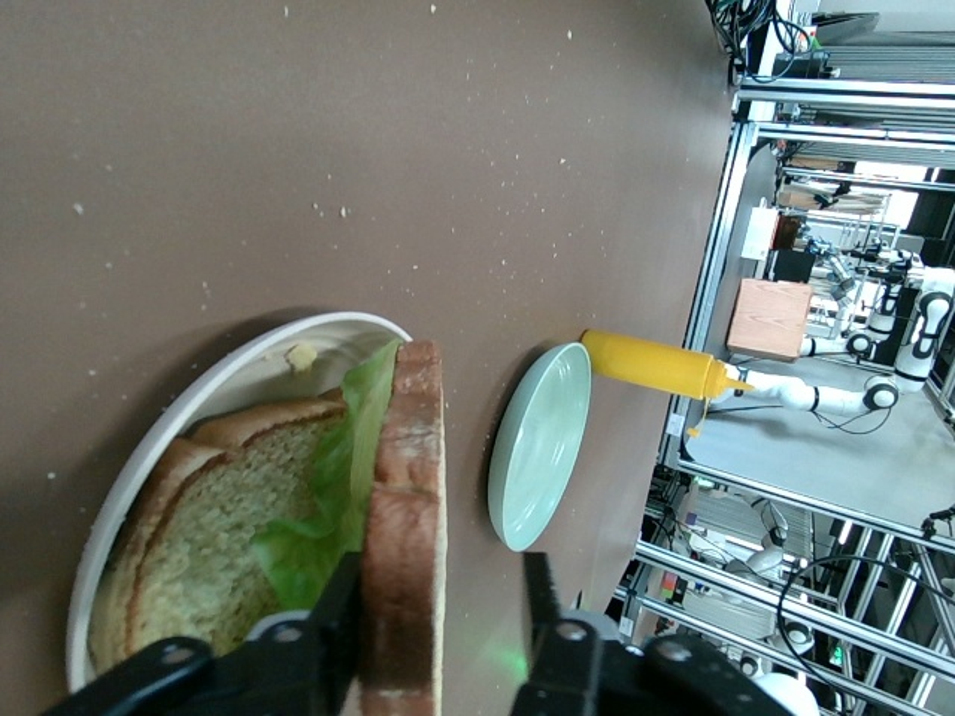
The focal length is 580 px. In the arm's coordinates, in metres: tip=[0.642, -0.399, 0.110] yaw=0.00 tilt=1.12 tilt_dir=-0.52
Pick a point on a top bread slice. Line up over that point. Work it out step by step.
Top bread slice: at (406, 536)
Spot straight below the gripper: (215, 475)
Error right in the picture: about -0.013 m, ignoring height (the point only appears right of the landing spot because of the viewpoint)
Error up in the picture: about 0.031 m, ignoring height (the point only appears below the landing spot because of the viewpoint)
Picture right, in the arm's axes = (cos(yaw), sin(yaw)) = (cos(0.00), sin(0.00)) = (1.000, 0.000)
Picture up, in the arm's axes = (-sin(yaw), cos(yaw)) = (0.000, 1.000)
Move = error right * picture right + error up * picture up = -0.013 * (1.000, 0.000) + 0.031 * (0.000, 1.000) = (-0.013, 0.031) m
Target = tip + move = (0.642, -0.399) + (-0.013, 0.031) = (0.629, -0.368) m
Length of the move = sqrt((-0.013)^2 + 0.031^2) = 0.034 m
Lined up before moving (within 0.02 m)? 0.034 >= 0.02, so no
